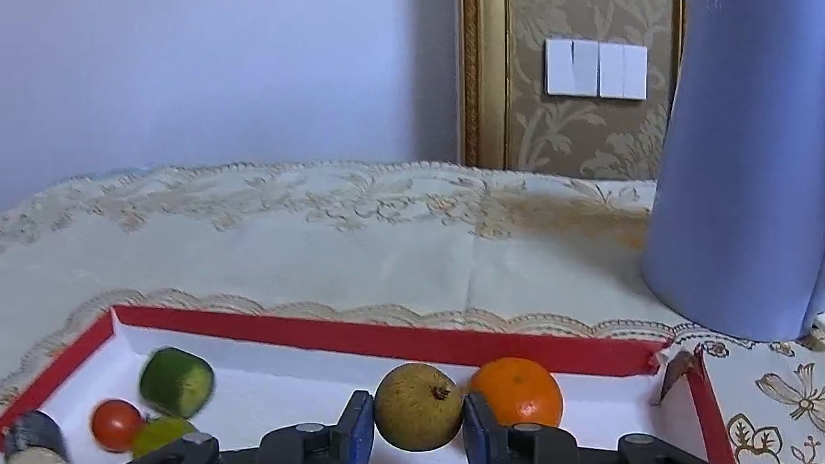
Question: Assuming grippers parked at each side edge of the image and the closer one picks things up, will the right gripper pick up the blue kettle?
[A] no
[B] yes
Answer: B

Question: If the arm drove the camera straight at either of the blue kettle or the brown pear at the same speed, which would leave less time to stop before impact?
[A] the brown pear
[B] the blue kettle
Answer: A

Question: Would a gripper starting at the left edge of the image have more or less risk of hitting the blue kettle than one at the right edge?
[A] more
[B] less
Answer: B

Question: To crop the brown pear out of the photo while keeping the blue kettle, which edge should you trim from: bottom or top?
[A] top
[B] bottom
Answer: B

